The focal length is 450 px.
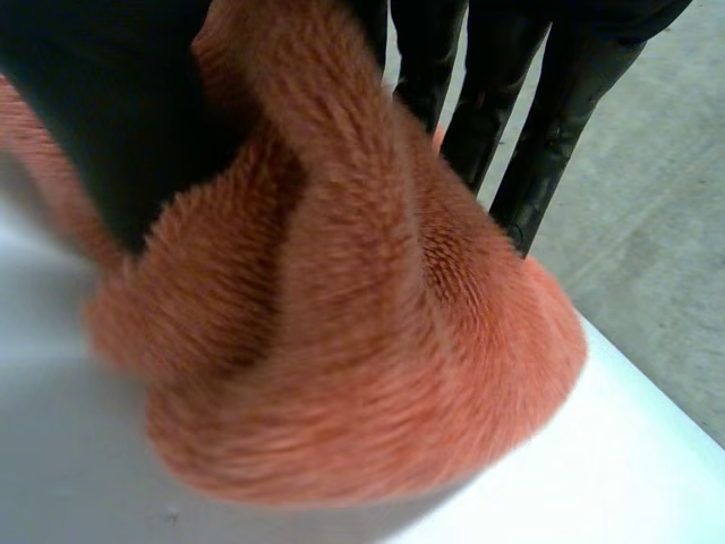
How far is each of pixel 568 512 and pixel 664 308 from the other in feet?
1.503

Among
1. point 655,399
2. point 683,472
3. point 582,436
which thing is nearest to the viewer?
point 582,436

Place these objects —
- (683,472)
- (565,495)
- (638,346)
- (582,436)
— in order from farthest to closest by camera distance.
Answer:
(638,346), (683,472), (582,436), (565,495)

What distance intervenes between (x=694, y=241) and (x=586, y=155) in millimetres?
166

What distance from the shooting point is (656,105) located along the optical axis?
1.783 ft

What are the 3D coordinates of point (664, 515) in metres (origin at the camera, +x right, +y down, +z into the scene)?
(0.156, 0.126, 0.226)

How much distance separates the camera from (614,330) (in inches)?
21.89

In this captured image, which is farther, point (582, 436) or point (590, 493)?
point (582, 436)

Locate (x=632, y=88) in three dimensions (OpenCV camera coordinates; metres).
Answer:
(0.347, -0.227, 0.559)

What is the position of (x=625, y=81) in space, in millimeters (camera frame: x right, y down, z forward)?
(341, -239, 563)

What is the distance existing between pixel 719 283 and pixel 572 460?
0.428 m

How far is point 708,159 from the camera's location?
510 millimetres

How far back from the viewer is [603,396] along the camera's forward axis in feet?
1.064

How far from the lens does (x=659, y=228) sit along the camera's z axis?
0.534 m

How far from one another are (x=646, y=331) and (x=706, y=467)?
0.207 meters

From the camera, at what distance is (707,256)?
504 millimetres

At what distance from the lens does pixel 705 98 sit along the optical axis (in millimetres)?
515

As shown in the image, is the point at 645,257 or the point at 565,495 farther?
the point at 645,257

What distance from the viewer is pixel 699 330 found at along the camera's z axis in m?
0.505

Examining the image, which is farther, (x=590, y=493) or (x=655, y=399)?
(x=655, y=399)

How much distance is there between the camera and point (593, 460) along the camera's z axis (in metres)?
0.222

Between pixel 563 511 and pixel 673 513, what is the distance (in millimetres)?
118

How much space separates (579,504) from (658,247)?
0.463m
